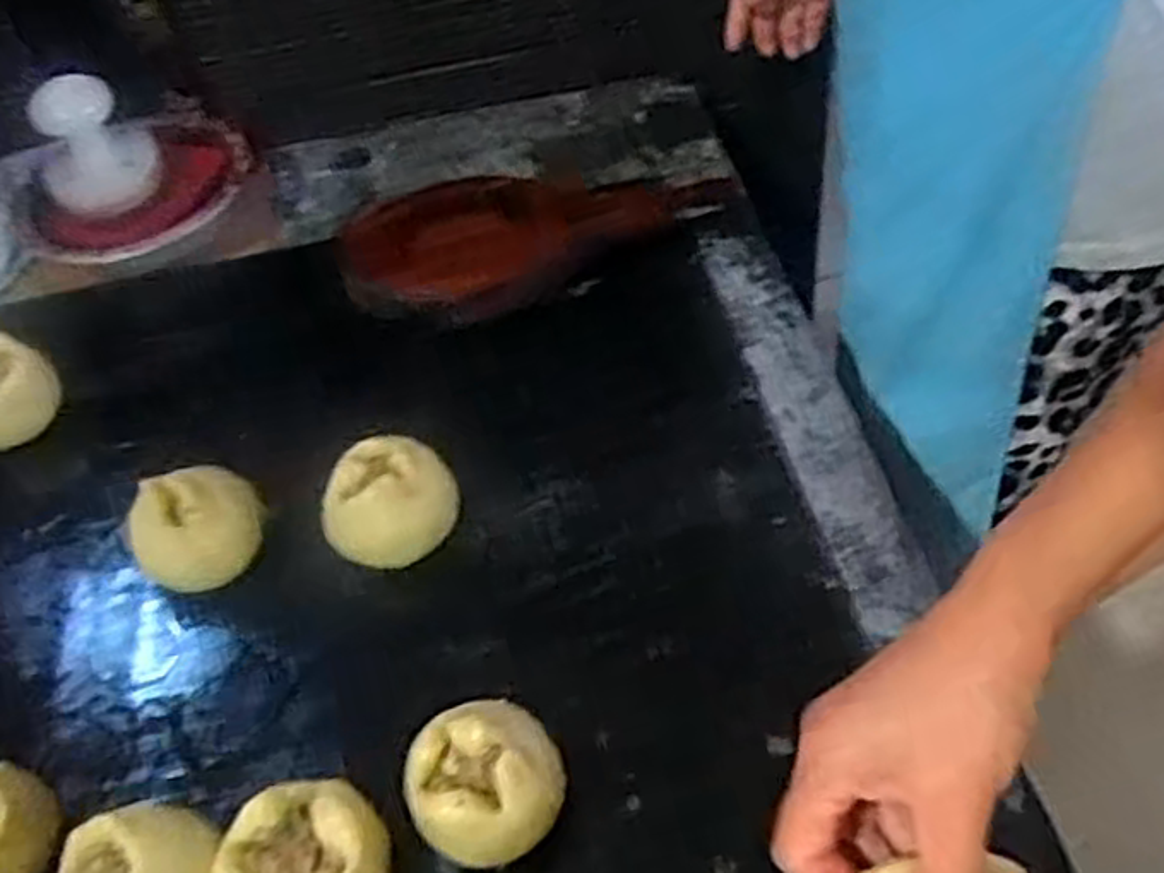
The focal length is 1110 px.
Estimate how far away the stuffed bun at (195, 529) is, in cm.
65.0
